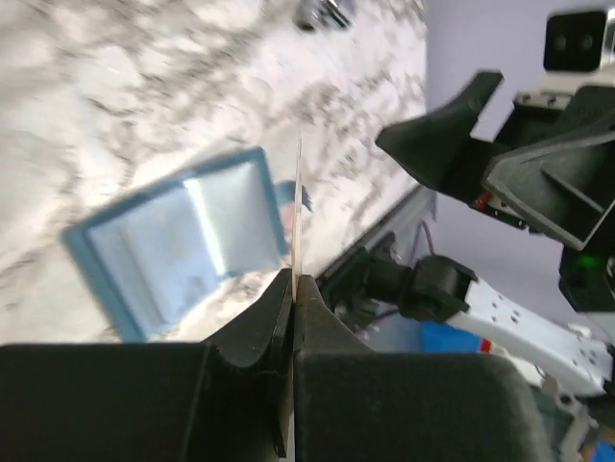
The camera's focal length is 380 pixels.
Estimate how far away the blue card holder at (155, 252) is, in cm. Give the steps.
True span ~ 15.0 cm
Edge pixels: (93, 292), (275, 191)
Span in the image = sqrt((275 - 93)**2 + (292 - 191)**2) = 208 px
Depth = focal length * true span / span in the image = 380 * 15.0 / 208 = 27.4 cm
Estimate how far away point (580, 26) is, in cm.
25.4
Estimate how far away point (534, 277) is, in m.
0.743
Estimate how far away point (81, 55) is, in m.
0.216
